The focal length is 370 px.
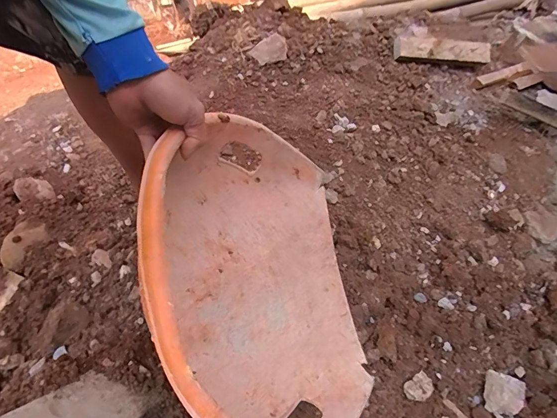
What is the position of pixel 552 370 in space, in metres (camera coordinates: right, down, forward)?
(0.530, 0.313, 0.725)

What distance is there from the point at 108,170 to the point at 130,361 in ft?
1.811

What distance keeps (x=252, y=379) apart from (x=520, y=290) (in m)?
0.672

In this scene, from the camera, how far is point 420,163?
0.906m

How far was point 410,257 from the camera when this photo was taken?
2.771ft

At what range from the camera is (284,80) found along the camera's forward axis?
0.921 m

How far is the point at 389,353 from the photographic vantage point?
0.684m

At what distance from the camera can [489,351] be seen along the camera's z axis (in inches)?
30.20

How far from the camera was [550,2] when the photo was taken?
1.339m

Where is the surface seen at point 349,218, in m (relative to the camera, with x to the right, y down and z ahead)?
(0.162, 0.021, 0.856)

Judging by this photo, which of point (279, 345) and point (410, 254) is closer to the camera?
point (279, 345)

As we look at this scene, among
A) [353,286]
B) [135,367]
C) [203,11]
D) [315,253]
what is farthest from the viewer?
[203,11]

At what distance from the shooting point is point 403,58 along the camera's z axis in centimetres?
102.2

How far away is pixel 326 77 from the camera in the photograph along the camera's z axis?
0.964m

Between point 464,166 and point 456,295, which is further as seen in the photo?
point 464,166

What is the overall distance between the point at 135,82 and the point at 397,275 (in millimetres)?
651

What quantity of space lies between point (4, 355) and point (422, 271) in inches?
32.04

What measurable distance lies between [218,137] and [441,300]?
0.598 meters

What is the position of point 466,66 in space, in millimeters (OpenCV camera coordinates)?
(531, -402, 1056)

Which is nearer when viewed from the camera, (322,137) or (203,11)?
(322,137)

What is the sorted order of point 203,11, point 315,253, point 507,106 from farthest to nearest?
point 203,11 > point 507,106 > point 315,253

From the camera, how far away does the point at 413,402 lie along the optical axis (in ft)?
2.147

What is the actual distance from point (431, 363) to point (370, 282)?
194 millimetres
